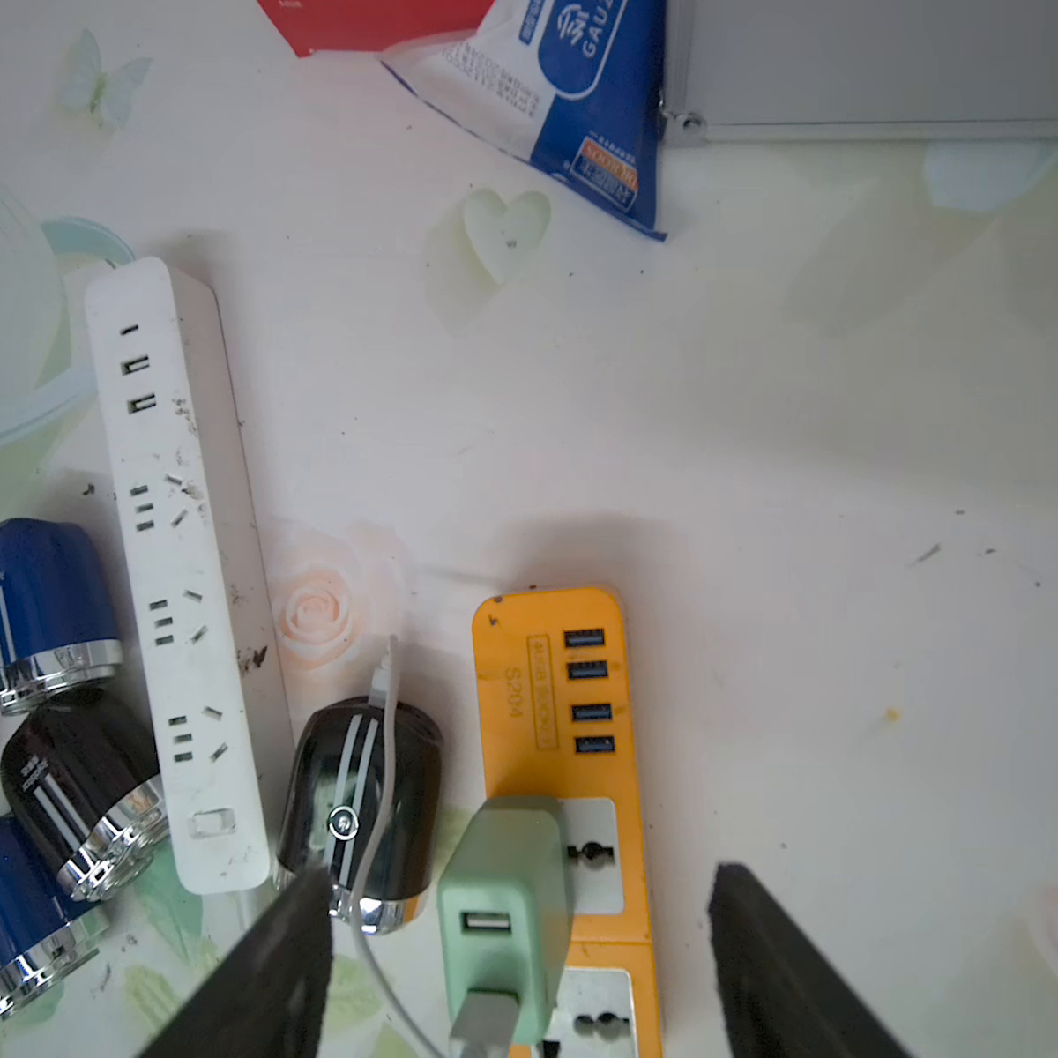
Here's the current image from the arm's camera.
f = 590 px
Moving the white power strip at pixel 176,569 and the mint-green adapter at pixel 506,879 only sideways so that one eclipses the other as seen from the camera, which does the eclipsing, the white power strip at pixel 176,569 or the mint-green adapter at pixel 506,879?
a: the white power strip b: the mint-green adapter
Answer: b
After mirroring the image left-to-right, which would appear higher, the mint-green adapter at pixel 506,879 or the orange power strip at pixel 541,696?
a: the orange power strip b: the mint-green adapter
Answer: a
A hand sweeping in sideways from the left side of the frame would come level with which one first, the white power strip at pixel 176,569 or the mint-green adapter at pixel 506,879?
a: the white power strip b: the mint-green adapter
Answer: a
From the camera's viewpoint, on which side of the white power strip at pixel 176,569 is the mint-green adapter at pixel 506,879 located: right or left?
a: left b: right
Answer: b
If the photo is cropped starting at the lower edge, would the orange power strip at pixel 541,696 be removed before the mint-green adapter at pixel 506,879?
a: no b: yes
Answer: a
